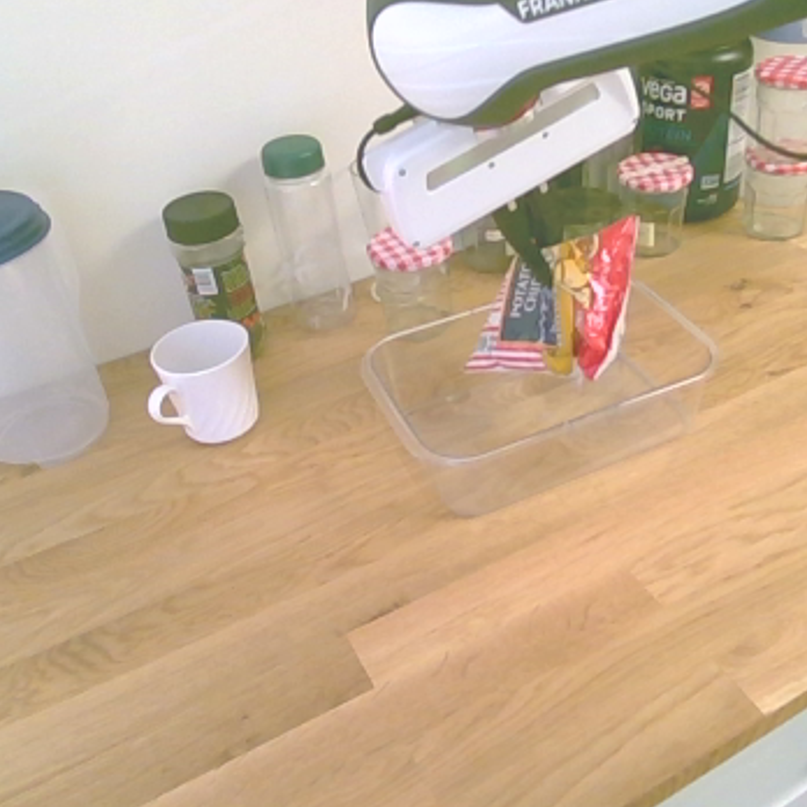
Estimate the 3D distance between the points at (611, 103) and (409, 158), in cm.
15.6
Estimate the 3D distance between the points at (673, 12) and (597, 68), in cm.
4.7
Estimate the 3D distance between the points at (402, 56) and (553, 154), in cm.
22.9
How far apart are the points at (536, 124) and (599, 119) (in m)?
0.050
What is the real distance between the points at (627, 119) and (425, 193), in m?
0.162
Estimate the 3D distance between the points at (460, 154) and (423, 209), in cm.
4.5
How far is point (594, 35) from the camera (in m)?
0.398
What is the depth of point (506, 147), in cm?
64.1
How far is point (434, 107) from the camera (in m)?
0.467
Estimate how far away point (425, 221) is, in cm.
64.5
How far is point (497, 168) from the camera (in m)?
0.647
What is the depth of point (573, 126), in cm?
65.6
